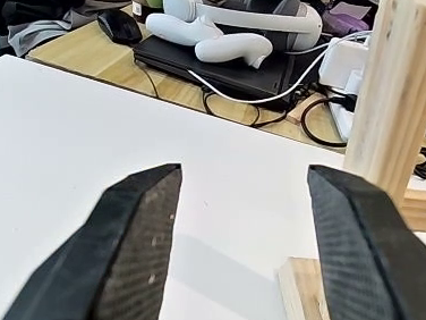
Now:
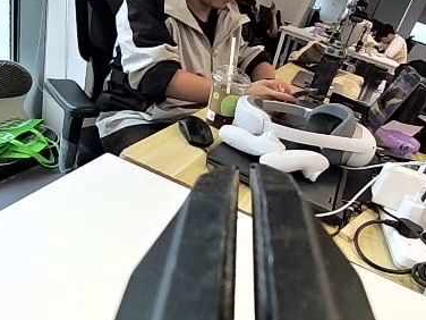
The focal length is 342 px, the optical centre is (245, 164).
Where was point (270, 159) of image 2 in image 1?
[206, 47]
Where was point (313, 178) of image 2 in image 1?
[256, 65]
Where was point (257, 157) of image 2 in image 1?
[192, 47]
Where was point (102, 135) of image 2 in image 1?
[18, 53]
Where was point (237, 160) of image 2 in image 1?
[169, 53]
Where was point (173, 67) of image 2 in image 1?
out of view
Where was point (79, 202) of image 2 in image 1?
out of view
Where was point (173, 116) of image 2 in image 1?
[97, 20]
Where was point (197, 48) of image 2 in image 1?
out of view
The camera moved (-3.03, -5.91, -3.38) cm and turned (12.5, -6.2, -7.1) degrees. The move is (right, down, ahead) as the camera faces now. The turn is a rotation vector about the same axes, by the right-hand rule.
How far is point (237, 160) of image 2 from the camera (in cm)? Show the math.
In image 1: (169, 53)
Lens distortion: small
Corrected for the turn = (169, 53) rotated by (-12.5, 6.2, 7.1) degrees = (219, 126)
Parallax in y = 126 − 160 = -34 px
Pixels from centre = 126 − 164 = -38 px
Depth = (focal length × move down − pixels from centre × move ahead) / parallax = (342 × (-5.91) − (-38) × (-3.38)) / (-34) = (-2021.22 − 128.44) / (-34) = -2149.66 / (-34) = 63.2 cm
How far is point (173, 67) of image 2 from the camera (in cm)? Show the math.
In image 1: out of view, so can't triangulate
Estimated depth ≈ 96.1 cm
